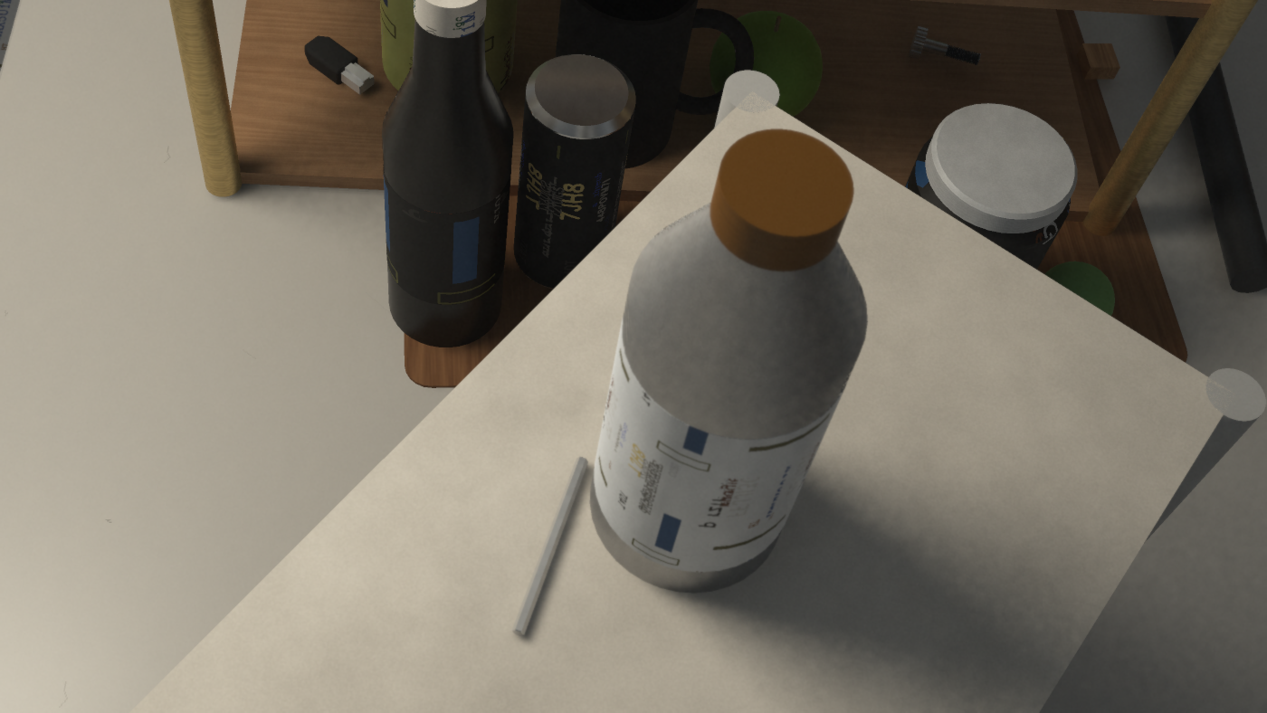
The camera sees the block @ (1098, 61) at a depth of 95.5 centimeters.
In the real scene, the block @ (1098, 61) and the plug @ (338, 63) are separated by 46.6 centimeters, point to point.
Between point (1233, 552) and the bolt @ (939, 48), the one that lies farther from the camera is the bolt @ (939, 48).
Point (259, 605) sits 43.3 centimeters from the camera.
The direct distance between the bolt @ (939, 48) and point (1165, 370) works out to 45.9 centimeters.
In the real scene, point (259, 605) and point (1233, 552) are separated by 55.0 centimeters, point to point.
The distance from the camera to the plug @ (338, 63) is 86.9 centimeters.
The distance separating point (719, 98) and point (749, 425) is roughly 51.1 centimeters.
